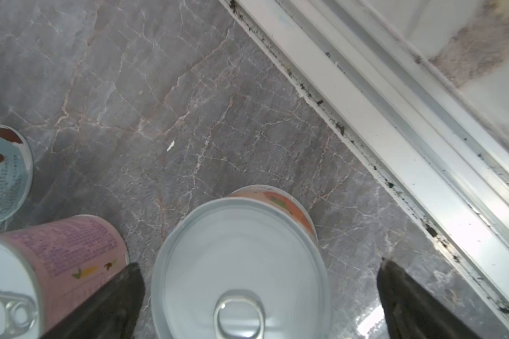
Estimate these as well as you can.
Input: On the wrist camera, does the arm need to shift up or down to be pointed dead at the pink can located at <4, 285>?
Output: down
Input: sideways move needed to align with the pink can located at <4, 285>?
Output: 124 millimeters to the left
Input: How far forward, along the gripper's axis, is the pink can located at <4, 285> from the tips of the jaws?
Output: 14 millimeters
